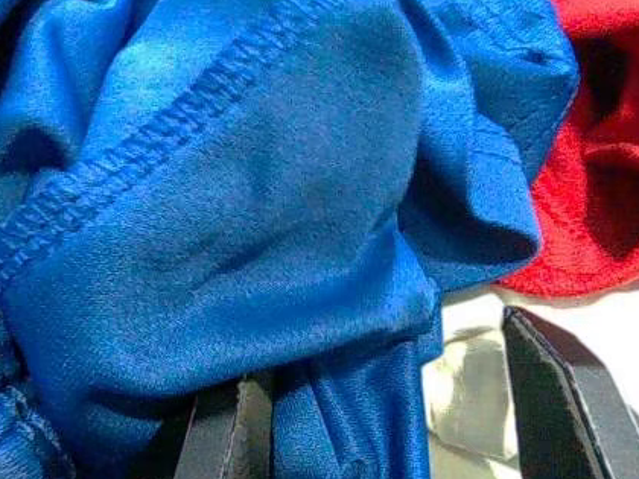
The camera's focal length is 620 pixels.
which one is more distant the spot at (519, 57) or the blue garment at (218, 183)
The spot at (519, 57).
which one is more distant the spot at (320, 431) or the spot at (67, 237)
The spot at (320, 431).
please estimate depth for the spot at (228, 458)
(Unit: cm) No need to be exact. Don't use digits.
Seven centimetres.
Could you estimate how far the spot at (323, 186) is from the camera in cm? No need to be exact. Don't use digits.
Eight centimetres.
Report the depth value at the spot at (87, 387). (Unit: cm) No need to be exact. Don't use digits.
Seven centimetres.
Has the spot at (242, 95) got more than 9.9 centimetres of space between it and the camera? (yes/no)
No.
